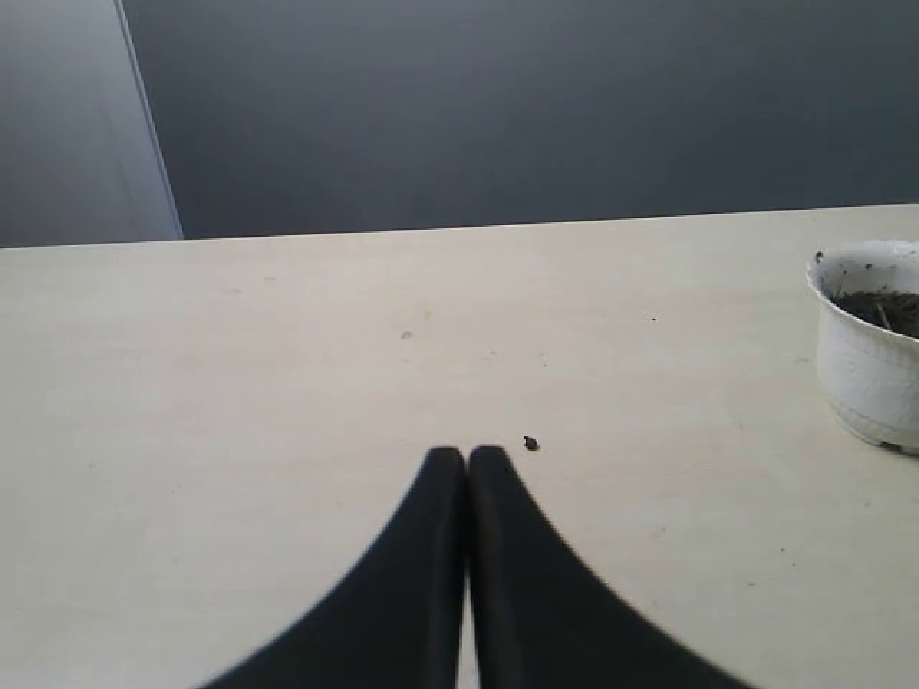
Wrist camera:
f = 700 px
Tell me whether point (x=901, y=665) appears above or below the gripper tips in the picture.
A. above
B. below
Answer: B.
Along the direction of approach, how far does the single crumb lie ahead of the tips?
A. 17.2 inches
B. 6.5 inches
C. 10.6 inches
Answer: C.
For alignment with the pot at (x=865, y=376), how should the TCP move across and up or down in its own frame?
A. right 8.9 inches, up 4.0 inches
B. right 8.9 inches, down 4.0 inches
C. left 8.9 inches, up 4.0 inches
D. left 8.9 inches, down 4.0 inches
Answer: B.
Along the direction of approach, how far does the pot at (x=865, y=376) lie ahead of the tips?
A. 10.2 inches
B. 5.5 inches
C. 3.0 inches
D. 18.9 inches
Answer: A.
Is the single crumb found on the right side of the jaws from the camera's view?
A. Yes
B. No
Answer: A.
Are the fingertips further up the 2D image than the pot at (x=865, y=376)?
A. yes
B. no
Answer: B.
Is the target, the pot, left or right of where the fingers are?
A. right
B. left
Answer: A.
